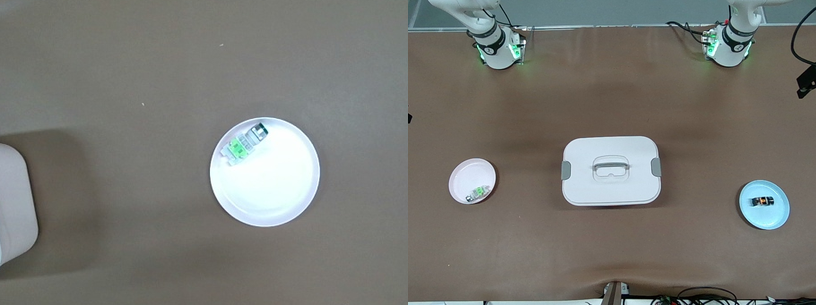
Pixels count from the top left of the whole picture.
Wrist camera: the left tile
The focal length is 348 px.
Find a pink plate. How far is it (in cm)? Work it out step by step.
Position in the image: (272, 196)
Opposite edges: (209, 172), (319, 172)
Size in the image = 319 - 209 = 110 px
Physical size: about 18.7 cm
Depth = focal length * physical size / size in the image = 348 * 18.7 / 110 = 59.2 cm
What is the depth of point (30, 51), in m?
0.59
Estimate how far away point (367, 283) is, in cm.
61.7
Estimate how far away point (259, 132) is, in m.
0.57
